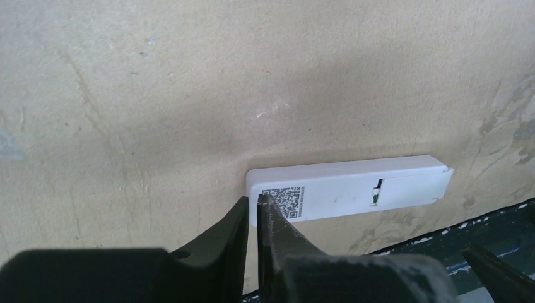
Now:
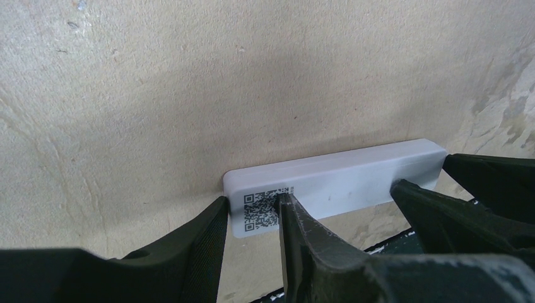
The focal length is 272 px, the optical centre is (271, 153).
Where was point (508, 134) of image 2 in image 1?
[520, 155]
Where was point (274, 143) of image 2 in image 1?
[290, 150]
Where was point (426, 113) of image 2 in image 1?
[431, 131]
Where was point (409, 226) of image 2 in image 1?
[415, 234]
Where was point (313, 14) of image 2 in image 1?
[327, 46]
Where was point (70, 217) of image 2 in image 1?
[126, 198]
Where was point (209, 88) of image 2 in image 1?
[239, 102]
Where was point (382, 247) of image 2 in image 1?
[388, 252]
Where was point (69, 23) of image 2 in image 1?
[140, 53]
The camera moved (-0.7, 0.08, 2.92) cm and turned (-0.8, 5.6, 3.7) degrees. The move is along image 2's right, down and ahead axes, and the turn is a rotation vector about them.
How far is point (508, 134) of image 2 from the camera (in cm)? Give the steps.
Same point in image 1: (520, 155)
Lens distortion: small
Corrected for the turn = (520, 155) rotated by (0.8, -5.6, -3.7) degrees = (475, 137)
Disparity in x = 475 − 508 = -33 px
Pixels from centre = 475 − 271 = 204 px
Depth = (focal length × move right − pixels from centre × move ahead) / disparity = (272 × (-0.7) − 204 × 2.92) / (-33) = (-190.4 − 595.68) / (-33) = -786.08 / (-33) = 23.8 cm
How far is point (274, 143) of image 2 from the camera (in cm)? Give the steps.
Same point in image 1: (290, 150)
Lens distortion: small
Corrected for the turn = (290, 150) rotated by (0.8, -5.6, -3.7) degrees = (263, 146)
Disparity in x = 263 − 274 = -11 px
Pixels from centre = 263 − 271 = -8 px
Depth = (focal length × move right − pixels from centre × move ahead) / disparity = (272 × (-0.7) − (-8) × 2.92) / (-11) = (-190.4 − (-23.36)) / (-11) = -167.04 / (-11) = 15.2 cm
